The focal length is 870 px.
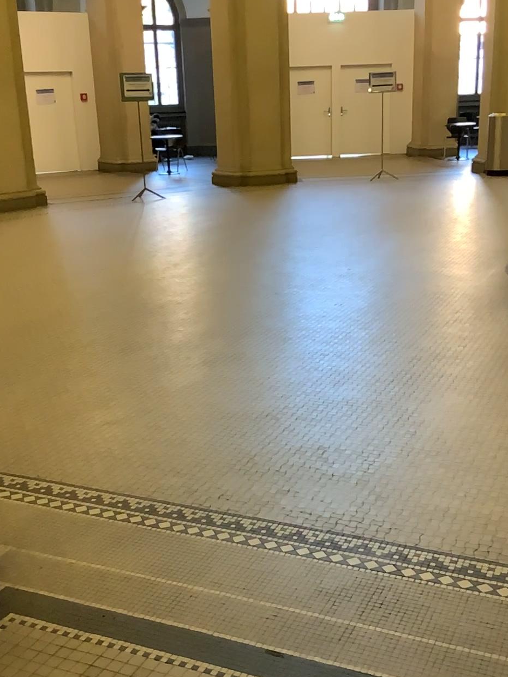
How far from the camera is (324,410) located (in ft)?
14.1

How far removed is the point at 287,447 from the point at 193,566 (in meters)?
1.04

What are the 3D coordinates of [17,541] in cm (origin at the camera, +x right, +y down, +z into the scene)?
(-86, 74, 315)

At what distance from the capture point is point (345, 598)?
2723 millimetres

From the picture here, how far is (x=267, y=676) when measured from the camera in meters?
2.36

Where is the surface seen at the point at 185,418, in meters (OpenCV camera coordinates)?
(-0.34, 0.40, 4.26)

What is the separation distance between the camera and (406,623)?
257 cm

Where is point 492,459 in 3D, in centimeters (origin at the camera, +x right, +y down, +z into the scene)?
(102, 52, 367)

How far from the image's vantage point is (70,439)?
13.4ft

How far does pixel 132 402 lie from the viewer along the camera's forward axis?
4495 millimetres

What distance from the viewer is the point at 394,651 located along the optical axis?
8.01 feet

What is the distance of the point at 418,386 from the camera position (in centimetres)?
458

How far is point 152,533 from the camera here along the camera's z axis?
319cm
